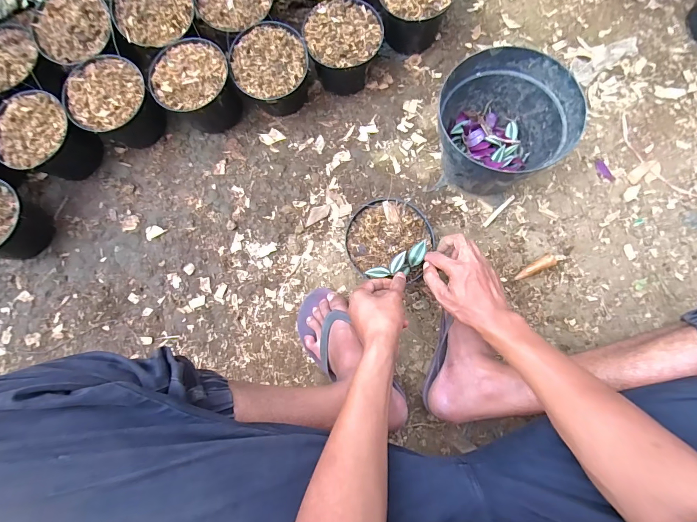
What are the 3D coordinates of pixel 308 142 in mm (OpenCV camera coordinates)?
(-83, -246, 707)

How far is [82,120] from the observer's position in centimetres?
60.6

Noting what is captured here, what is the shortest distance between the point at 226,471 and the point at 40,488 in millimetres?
132

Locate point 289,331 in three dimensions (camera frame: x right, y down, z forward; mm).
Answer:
(-113, 134, 647)

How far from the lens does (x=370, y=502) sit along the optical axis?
0.960 feet

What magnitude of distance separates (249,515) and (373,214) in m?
0.435

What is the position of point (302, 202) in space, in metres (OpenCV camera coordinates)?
(-0.093, -0.119, 0.688)

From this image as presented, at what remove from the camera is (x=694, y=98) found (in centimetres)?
69.1

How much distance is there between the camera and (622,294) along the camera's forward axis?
62.7 centimetres

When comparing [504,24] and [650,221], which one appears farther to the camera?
[504,24]

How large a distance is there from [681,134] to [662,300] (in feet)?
1.123

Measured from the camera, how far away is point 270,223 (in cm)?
68.4

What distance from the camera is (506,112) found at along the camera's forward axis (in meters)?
0.642

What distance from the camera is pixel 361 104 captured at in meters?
0.719

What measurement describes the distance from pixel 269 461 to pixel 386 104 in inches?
26.36

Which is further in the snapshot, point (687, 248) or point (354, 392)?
point (687, 248)

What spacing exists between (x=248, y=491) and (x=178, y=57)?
0.703m

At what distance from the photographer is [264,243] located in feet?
2.217

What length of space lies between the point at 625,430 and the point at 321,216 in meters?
0.535

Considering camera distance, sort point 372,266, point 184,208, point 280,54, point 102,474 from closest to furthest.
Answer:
point 102,474, point 372,266, point 280,54, point 184,208

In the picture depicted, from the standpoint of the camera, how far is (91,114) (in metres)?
0.608

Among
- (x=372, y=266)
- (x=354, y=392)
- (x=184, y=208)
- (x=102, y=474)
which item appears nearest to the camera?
(x=102, y=474)
